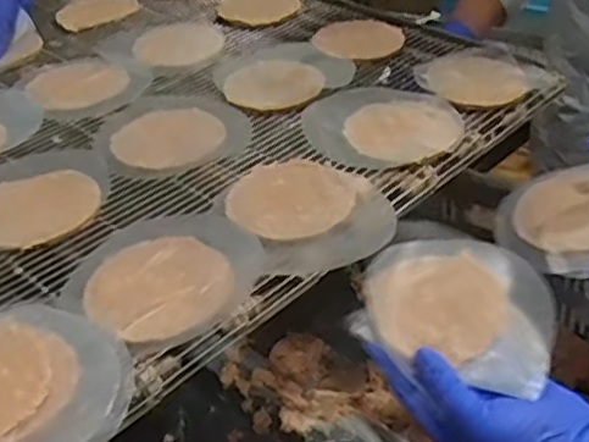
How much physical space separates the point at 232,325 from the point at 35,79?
1.208 ft

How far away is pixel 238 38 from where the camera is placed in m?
0.727

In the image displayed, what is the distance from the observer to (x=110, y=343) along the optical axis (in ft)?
1.307

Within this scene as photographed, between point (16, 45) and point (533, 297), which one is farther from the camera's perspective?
point (16, 45)

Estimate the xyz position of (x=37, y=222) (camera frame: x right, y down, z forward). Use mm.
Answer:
(-172, 1, 493)

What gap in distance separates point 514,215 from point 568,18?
413 millimetres

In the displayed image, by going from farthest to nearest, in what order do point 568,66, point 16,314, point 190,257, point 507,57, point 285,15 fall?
point 568,66, point 285,15, point 507,57, point 190,257, point 16,314

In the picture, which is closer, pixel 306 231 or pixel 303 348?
pixel 306 231

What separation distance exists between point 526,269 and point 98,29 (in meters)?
0.500

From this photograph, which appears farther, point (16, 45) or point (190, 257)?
point (16, 45)

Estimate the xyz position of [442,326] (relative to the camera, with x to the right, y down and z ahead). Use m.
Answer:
(0.095, 0.068, 0.469)

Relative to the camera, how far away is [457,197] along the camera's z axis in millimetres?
826

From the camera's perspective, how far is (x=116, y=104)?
633 millimetres

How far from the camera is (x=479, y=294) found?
0.481m

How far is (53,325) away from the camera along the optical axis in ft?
1.332

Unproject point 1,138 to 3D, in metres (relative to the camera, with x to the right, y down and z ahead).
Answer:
(-0.238, -0.067, 0.600)

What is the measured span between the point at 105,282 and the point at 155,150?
0.153 metres

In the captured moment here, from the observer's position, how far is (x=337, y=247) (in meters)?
0.470

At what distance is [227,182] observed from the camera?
0.533 m

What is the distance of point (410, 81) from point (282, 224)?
22.2 cm

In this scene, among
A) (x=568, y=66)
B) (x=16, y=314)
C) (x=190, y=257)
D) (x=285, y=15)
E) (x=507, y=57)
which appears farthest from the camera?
(x=568, y=66)

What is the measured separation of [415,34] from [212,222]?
34.7cm

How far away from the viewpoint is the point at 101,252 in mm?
470
